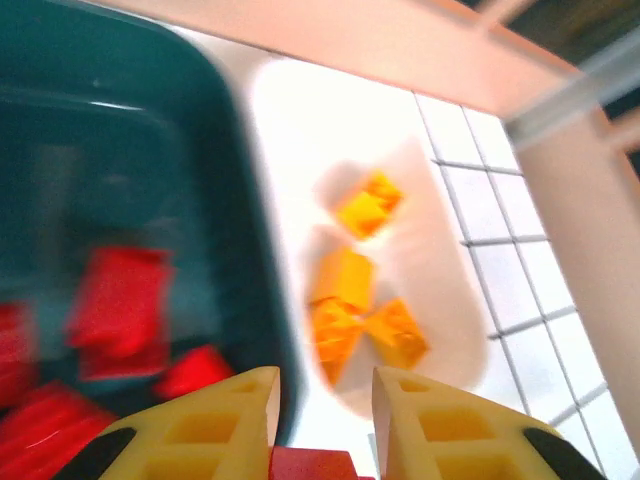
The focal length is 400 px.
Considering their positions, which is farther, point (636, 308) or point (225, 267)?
point (636, 308)

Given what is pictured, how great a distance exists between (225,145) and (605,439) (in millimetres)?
527

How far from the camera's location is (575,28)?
0.441 metres

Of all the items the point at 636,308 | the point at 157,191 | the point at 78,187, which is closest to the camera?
the point at 78,187

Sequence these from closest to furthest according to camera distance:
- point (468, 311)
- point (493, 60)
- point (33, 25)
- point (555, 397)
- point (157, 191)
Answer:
point (33, 25), point (157, 191), point (468, 311), point (555, 397), point (493, 60)

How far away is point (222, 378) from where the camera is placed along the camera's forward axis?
20.5 centimetres

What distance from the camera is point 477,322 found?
0.952 feet

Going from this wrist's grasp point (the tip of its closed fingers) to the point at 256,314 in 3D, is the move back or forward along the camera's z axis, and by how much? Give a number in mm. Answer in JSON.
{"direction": "forward", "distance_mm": 120}

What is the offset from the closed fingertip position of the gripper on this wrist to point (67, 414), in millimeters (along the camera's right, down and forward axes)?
(-101, 34, 62)

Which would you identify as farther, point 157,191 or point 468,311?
point 468,311

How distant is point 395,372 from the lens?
86 mm

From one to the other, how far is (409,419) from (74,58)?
9.70 inches

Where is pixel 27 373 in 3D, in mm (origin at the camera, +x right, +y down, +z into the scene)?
(-130, 59, 175)

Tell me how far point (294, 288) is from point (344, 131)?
18.8 cm

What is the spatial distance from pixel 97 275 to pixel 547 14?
1.575 feet

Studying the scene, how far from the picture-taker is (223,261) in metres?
0.240

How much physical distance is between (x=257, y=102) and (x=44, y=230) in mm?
140

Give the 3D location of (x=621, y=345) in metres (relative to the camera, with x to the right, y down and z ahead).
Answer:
(0.409, 0.139, 0.527)

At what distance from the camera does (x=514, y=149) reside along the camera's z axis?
24.67 inches

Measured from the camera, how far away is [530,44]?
44.8cm

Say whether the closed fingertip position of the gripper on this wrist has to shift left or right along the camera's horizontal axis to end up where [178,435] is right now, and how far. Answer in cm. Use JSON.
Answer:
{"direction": "left", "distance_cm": 2.6}

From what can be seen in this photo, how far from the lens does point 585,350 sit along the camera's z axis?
1.632ft

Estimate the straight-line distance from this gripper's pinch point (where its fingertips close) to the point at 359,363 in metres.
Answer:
0.207

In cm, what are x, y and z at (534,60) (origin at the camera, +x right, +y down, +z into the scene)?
(26.6, -22.3, 48.1)

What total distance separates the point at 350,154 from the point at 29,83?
0.777 feet

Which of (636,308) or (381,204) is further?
(636,308)

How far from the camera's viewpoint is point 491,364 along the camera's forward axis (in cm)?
38.3
